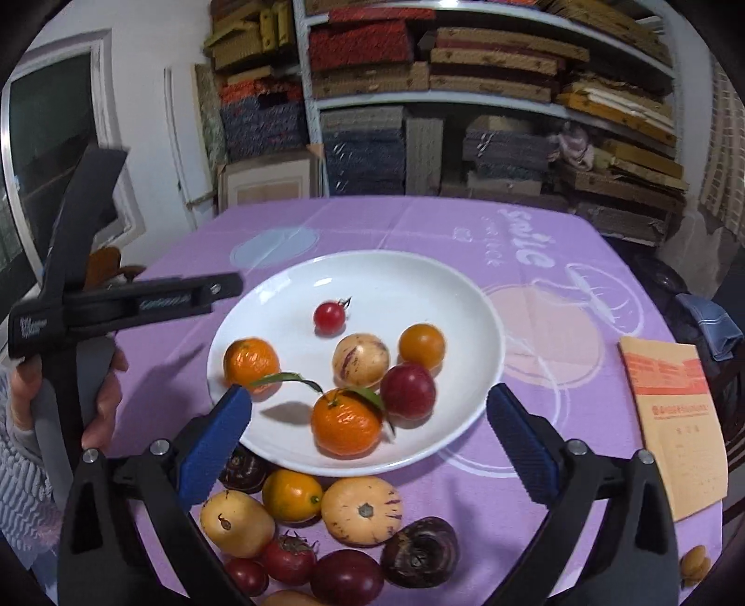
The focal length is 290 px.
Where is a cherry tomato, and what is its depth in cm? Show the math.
Location: (329, 316)
Opposite edges: (330, 300), (336, 335)
Span in pixels = sqrt((336 - 330)^2 + (335 - 300)^2) = 36 px
True span: about 3.4 cm
Depth = focal length * true span / span in pixels = 290 * 3.4 / 36 = 27.4 cm
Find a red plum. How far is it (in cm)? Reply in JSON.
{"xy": [409, 390], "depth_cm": 17.7}
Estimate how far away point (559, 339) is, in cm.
24.8
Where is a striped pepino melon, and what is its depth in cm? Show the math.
Location: (361, 360)
Opposite edges: (332, 360), (390, 360)
Span in pixels = 390 - 332 = 58 px
True span: about 4.4 cm
Depth = focal length * true span / span in pixels = 290 * 4.4 / 58 = 22.0 cm
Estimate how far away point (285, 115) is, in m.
1.197
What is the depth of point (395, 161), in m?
1.201
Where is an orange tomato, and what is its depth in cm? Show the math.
Location: (422, 346)
Opposite edges: (400, 337), (445, 355)
Span in pixels = sqrt((445 - 400)^2 + (355 - 337)^2) = 48 px
True span: about 3.8 cm
Depth = focal length * true span / span in pixels = 290 * 3.8 / 48 = 23.0 cm
